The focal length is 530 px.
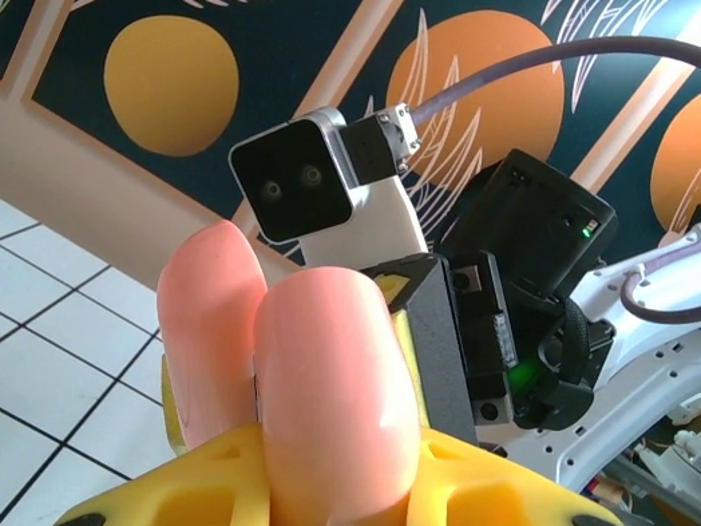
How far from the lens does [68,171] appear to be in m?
0.705

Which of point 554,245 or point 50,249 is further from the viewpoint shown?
point 50,249

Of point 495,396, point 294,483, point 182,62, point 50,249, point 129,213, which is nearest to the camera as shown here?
point 294,483

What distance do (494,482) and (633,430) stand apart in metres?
0.430

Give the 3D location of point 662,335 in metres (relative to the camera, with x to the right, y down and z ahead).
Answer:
(0.207, 0.048, 0.356)

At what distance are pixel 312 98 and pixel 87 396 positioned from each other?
440 mm

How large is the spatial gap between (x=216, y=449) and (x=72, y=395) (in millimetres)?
437

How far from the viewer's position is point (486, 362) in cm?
17.7

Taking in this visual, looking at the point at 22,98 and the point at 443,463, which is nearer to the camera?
the point at 443,463

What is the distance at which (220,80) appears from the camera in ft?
2.215

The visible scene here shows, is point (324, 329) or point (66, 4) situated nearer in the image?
point (324, 329)

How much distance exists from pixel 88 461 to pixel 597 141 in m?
0.677

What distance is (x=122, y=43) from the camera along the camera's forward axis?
662 mm

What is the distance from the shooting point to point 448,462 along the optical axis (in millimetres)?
74

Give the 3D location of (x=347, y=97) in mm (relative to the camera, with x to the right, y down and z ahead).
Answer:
(-5, -213, 680)

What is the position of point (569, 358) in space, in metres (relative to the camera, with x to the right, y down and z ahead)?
(0.117, 0.051, 0.288)

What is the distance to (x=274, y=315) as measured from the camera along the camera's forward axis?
0.075 metres

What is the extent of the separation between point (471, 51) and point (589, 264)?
479 mm

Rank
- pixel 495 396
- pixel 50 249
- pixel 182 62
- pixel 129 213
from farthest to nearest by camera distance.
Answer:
pixel 129 213 > pixel 182 62 > pixel 50 249 > pixel 495 396

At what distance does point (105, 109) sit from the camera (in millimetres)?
685

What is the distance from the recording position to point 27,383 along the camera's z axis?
42.4 centimetres

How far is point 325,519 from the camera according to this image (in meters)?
0.062
